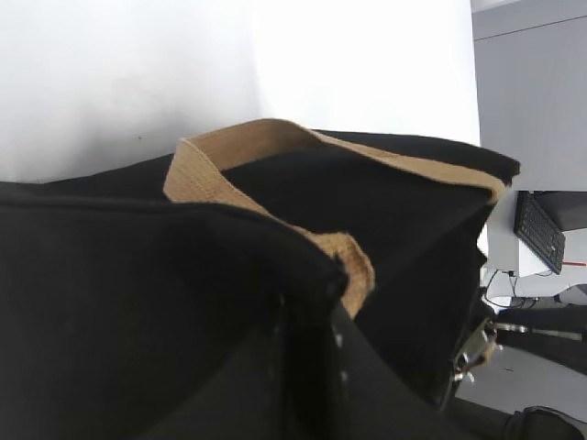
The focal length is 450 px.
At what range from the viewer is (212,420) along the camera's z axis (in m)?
0.065

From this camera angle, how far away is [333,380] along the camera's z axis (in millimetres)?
79

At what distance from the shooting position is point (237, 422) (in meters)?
0.065

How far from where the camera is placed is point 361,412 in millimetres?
69

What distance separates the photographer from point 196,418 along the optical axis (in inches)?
2.58

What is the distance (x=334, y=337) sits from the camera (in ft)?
0.301

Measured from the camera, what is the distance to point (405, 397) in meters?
0.073

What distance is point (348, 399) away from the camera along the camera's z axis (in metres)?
0.072
